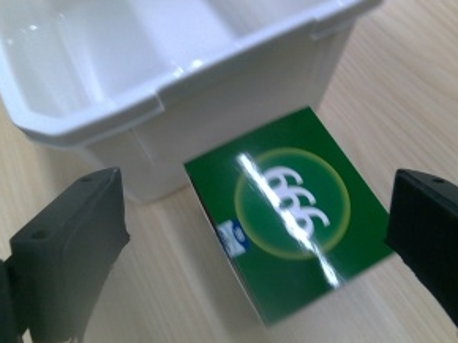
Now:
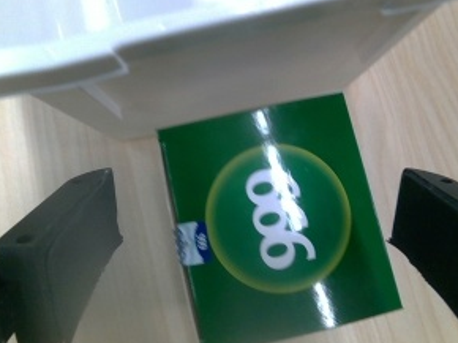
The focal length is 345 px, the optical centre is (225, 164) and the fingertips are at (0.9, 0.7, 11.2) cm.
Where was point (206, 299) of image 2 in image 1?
[255, 279]
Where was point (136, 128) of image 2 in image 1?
[162, 182]
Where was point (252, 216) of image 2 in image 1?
[273, 204]
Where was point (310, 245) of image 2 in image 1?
[323, 215]
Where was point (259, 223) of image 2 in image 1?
[280, 208]
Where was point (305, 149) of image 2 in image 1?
[299, 148]
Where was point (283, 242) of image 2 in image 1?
[302, 217]
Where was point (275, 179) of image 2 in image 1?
[282, 173]
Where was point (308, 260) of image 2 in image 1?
[325, 226]
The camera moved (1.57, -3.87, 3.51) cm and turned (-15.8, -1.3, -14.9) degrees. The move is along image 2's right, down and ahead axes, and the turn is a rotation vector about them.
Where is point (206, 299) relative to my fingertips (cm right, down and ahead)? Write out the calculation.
Match in image 1: (255, 279)
Lens distortion: small
Without the rotation = (255, 279) rotated by (15.8, 1.3, 14.9) degrees = (244, 186)
Parallax in y = 186 - 299 = -113 px
Pixels from centre = 186 - 164 = 22 px
Depth = (focal length · move down - pixels from centre · move ahead) / parallax = (345 · (-3.87) - 22 · 3.51) / (-113) = (-1335.15 - 77.22) / (-113) = -1412.37 / (-113) = 12.5 cm
Right of the camera = (x - centre x) · depth / focal length = (206 - 225) · 12.5 / 345 = -0.7 cm
Down from the camera = (y - centre y) · depth / focal length = (299 - 164) · 12.5 / 345 = 4.9 cm
Offset = (right, down, depth) - fingertips = (-0.7, 4.9, 12.5) - (0.9, 0.7, 11.2) = (-1.6, 4.2, 1.3) cm
Between the fingers? no
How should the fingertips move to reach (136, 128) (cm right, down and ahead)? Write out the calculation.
Match in image 1: (162, 182)
Lens distortion: small
Without the rotation = (162, 182) rotated by (15.8, 1.3, 14.9) degrees = (178, 70)
Parallax in y = 70 - 128 = -58 px
Pixels from centre = 70 - 164 = -94 px
Depth = (focal length · move down - pixels from centre · move ahead) / parallax = (345 · (-3.87) - (-94) · 3.51) / (-58) = (-1335.15 - (-329.94)) / (-58) = -1005.21 / (-58) = 17.3 cm
Right of the camera = (x - centre x) · depth / focal length = (136 - 225) · 17.3 / 345 = -4.5 cm
Down from the camera = (y - centre y) · depth / focal length = (128 - 164) · 17.3 / 345 = -1.8 cm
Offset = (right, down, depth) - fingertips = (-4.5, -1.8, 17.3) - (0.9, 0.7, 11.2) = (-5.4, -2.5, 6.1) cm
Between the fingers? no
